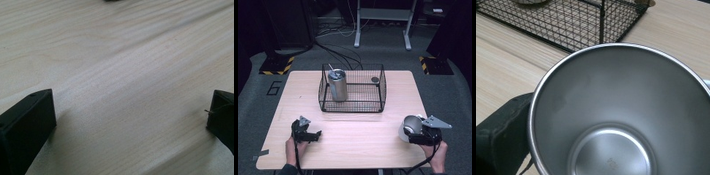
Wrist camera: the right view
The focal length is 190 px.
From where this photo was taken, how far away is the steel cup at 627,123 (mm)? The camera is 118 mm from the steel cup at 627,123.
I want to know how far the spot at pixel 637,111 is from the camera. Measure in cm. Estimated at 11.3 cm.
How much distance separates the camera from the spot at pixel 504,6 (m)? Roughly 0.417 m.
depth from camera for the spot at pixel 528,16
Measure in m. Around 0.392 m.
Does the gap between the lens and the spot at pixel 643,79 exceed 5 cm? Yes.
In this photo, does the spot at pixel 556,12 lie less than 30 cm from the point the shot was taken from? No.
